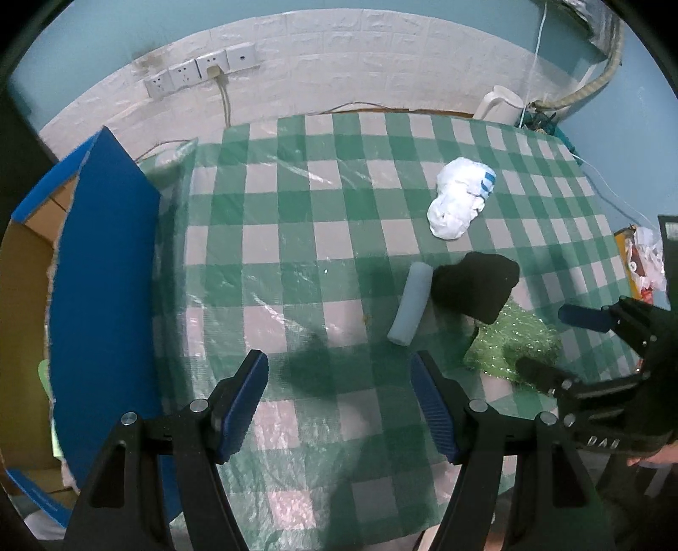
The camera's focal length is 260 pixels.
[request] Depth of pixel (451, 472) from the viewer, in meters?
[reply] 0.148 meters
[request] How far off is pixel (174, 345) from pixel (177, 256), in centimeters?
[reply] 7.5 centimeters
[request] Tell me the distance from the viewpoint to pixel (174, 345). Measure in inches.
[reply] 6.6 inches
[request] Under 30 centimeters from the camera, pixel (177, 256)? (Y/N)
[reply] Y
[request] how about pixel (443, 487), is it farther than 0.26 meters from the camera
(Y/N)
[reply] N
